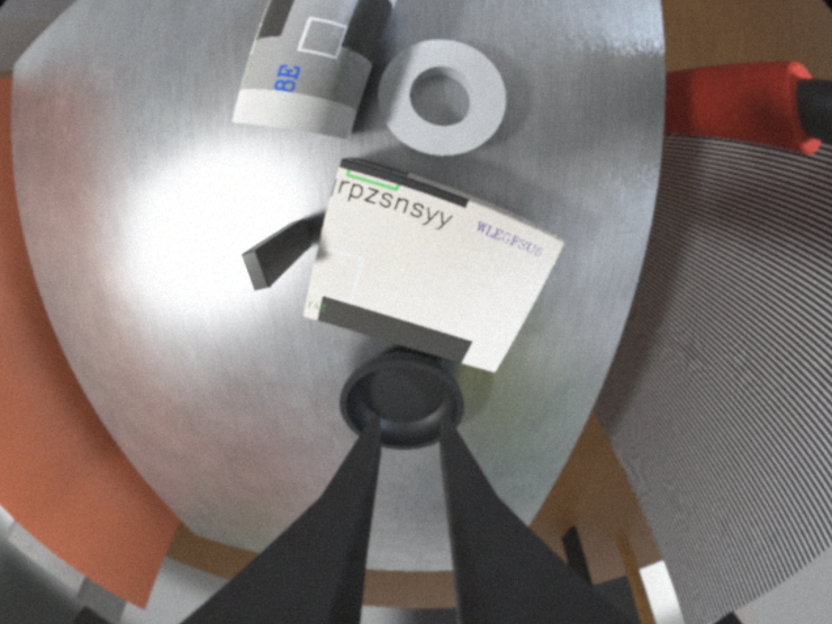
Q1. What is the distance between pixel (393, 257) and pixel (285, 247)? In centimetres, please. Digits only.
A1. 5

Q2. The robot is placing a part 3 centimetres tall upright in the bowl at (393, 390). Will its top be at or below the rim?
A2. No.

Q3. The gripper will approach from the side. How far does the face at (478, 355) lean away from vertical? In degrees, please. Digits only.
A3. 90

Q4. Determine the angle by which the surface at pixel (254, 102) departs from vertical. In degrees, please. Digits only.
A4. 72

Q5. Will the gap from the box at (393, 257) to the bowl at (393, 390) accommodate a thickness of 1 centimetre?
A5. Yes.

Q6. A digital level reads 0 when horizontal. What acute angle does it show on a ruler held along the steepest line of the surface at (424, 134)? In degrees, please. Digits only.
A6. 0

